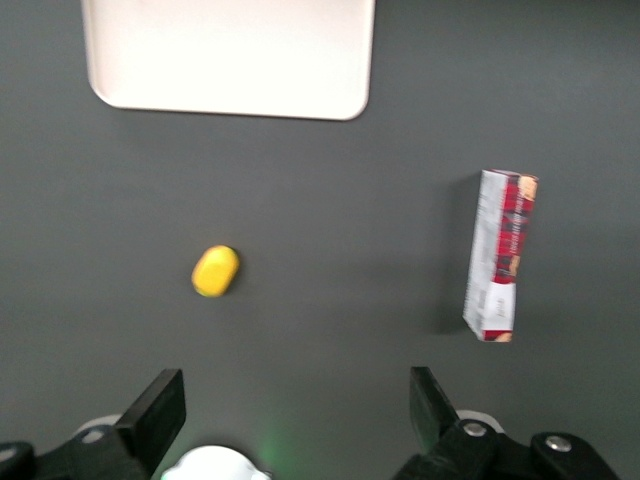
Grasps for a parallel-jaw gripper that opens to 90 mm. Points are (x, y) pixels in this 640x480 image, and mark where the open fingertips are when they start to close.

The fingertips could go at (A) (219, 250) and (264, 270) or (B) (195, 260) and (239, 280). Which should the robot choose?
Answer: B

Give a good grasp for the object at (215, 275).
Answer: [[197, 257], [238, 279]]

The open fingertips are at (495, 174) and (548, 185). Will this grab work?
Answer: No

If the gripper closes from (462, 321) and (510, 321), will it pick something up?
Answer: No

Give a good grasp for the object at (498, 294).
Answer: [[470, 263], [522, 252]]

